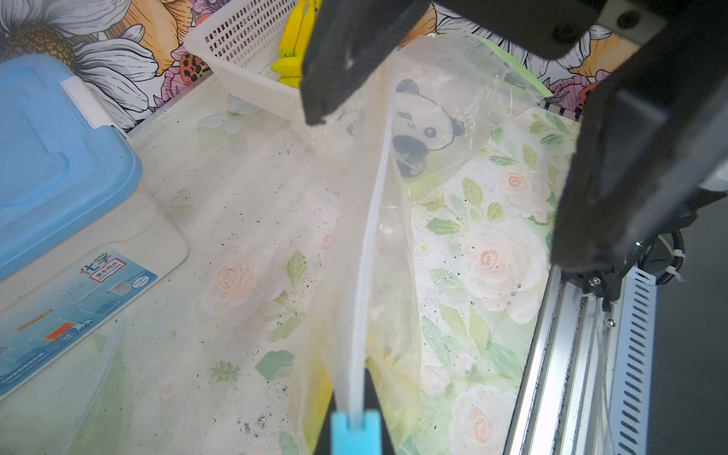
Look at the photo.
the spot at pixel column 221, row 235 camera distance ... 16.5 inches
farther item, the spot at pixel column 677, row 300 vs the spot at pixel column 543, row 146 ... the spot at pixel column 543, row 146
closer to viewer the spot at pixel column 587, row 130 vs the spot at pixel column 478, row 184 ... the spot at pixel column 587, row 130
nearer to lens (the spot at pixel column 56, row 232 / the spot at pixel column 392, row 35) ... the spot at pixel column 392, row 35
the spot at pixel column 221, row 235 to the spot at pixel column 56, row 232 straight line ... 7.8 inches
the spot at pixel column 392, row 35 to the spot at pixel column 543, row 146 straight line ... 21.7 inches
